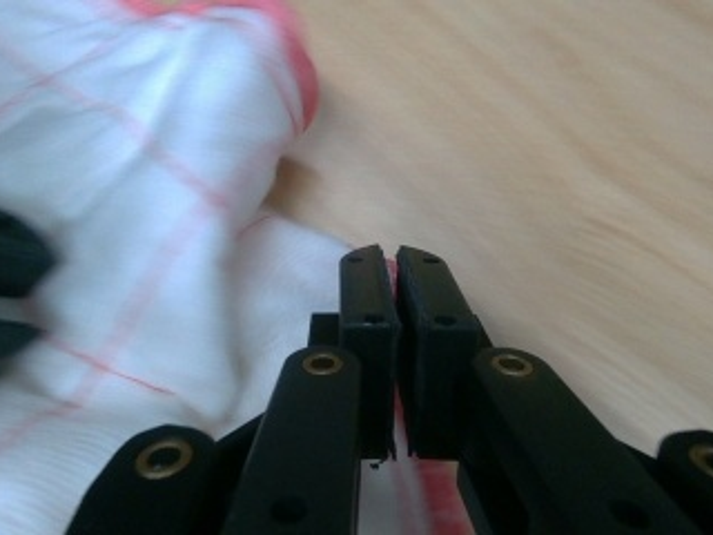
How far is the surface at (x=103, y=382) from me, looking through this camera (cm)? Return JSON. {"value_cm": 10}
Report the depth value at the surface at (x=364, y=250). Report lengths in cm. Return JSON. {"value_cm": 10}
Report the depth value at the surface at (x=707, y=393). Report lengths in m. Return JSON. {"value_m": 0.12}
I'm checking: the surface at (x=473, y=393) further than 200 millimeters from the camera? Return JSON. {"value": false}
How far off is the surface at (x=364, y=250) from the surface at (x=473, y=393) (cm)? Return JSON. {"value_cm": 4}
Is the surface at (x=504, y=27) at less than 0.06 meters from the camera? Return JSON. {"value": false}
